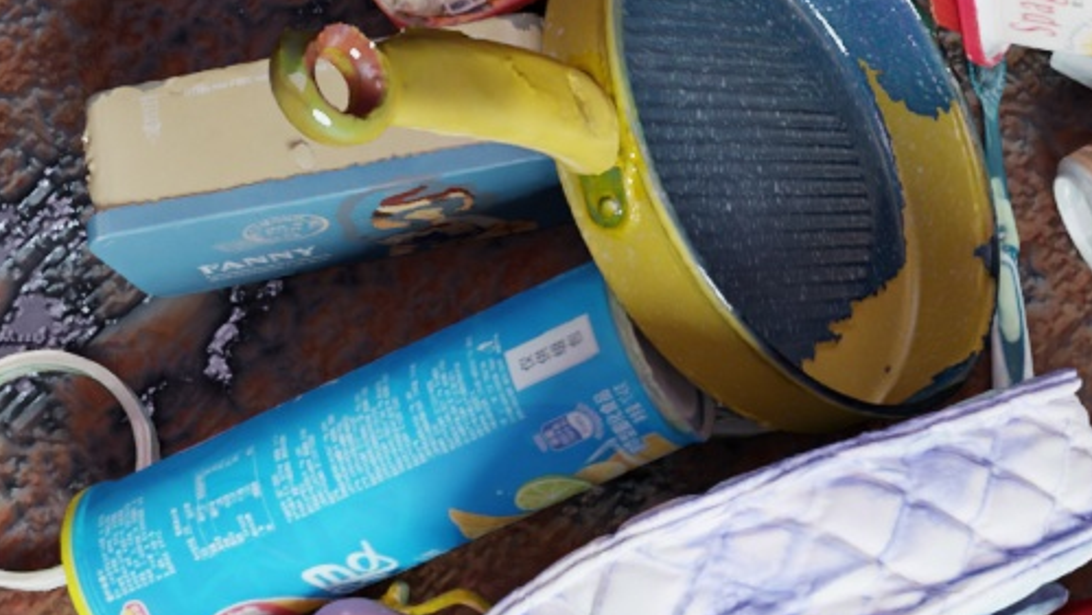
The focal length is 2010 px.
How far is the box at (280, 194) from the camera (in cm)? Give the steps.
Endpoints: (87, 244), (544, 156)
Physical size ≈ 16.6 cm
Size in pixels = sqrt((544 - 87)^2 + (244 - 156)^2) = 465 px
Distance = focal length * physical size / size in pixels = 2010 * 16.6 / 465 = 71.8 cm
